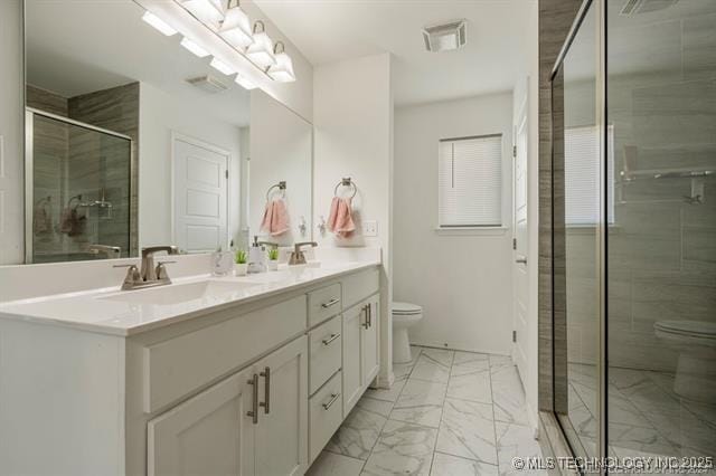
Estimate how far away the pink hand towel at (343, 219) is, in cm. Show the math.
Endpoints: (341, 196), (341, 237)
True size ≈ 28.4 cm
Apparent size = 237 - 196 = 41 px
Focal length ≈ 340 px
Depth = focal length × true size / apparent size = 340 × 28.4 / 41 = 235.5 cm
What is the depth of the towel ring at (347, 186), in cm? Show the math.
Endpoints: (333, 189), (357, 189)
True size ≈ 17.0 cm
Apparent size = 357 - 333 = 24 px
Depth = focal length × true size / apparent size = 340 × 17.0 / 24 = 240.8 cm
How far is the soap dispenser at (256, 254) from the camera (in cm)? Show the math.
Endpoints: (256, 235), (255, 273)
True size ≈ 19.7 cm
Apparent size = √((256 - 255)² + (273 - 235)²) = 38 px
Depth = focal length × true size / apparent size = 340 × 19.7 / 38 = 176.3 cm
